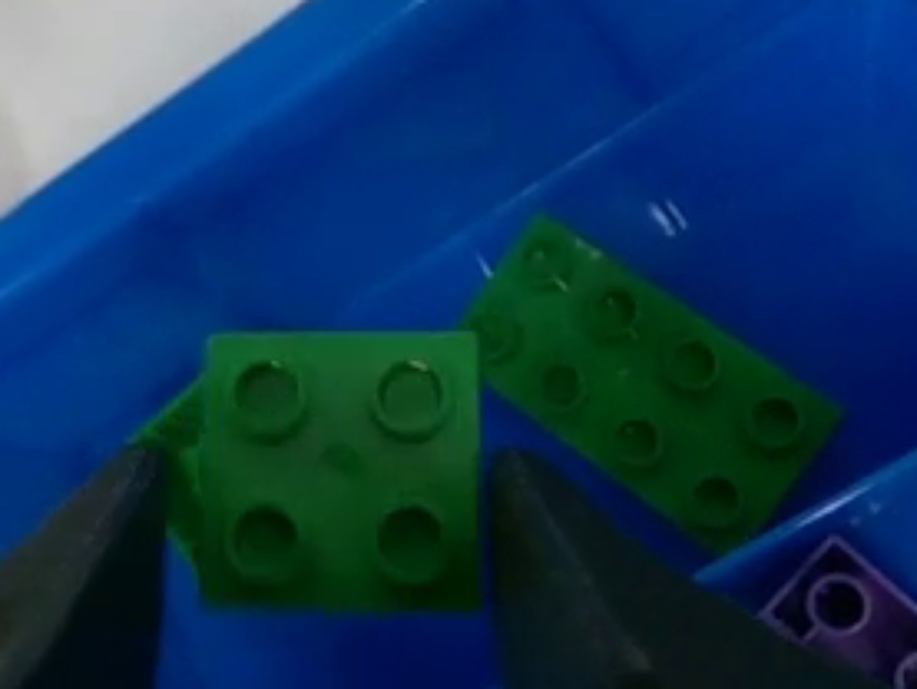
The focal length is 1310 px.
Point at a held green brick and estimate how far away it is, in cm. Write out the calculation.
Position in the image: (332, 468)
Opposite edges: (200, 472), (475, 472)
Apparent span = 475 - 200 = 275 px
True span ~ 3.0 cm
Depth = focal length * true span / apparent span = 1310 * 3.0 / 275 = 14.3 cm
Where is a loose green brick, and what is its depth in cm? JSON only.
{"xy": [653, 392], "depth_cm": 22.1}
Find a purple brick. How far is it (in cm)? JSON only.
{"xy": [872, 627], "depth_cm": 19.5}
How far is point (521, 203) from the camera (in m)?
0.24
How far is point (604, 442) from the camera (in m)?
0.22
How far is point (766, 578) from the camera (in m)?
0.20
